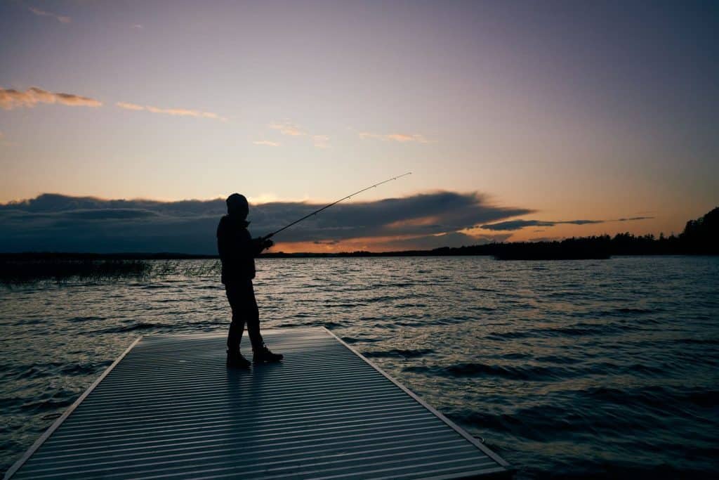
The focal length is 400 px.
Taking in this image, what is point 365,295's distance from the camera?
27859 millimetres

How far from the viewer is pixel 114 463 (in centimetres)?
372

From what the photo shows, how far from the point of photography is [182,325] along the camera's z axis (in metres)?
15.9

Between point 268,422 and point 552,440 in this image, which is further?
point 552,440

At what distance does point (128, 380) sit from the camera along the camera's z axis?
654 cm

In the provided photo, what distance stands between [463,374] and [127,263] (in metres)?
41.7

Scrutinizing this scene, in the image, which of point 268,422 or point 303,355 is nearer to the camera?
point 268,422

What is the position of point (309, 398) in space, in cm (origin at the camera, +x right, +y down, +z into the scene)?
(-68, 218, 554)

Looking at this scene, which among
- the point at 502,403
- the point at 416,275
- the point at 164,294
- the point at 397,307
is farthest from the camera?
the point at 416,275

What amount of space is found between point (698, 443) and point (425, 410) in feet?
13.9

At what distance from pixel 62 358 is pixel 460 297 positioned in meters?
20.6

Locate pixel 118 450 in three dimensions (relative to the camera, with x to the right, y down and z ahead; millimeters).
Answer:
(-2395, 2084, 3988)

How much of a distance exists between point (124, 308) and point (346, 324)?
12070 mm

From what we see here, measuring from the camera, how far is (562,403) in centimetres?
730

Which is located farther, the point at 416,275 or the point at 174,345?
the point at 416,275

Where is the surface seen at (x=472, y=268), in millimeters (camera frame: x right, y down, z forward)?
(21983, 5445, 77875)

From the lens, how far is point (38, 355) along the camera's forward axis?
10.8 meters

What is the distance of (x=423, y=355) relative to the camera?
425 inches

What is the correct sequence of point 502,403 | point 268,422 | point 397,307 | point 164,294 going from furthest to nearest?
1. point 164,294
2. point 397,307
3. point 502,403
4. point 268,422

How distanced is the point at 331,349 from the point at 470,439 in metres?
5.05

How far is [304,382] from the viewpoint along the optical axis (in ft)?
20.6

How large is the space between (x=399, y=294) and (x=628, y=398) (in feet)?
69.0

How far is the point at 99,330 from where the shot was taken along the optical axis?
14320mm
